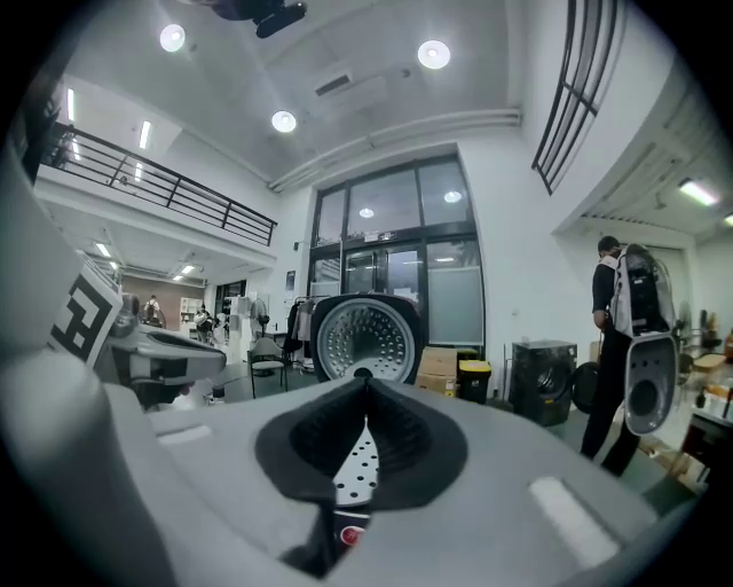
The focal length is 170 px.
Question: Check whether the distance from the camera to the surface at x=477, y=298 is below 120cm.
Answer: No.

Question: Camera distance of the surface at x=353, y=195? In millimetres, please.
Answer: That's 3727mm.

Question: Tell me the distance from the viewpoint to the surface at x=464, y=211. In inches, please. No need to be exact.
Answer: Depth: 106in.

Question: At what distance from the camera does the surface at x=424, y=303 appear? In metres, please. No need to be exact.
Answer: That's 2.78m.

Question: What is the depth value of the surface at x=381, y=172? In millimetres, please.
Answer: Maybe 3473mm.

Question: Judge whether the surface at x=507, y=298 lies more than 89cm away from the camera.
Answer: Yes.

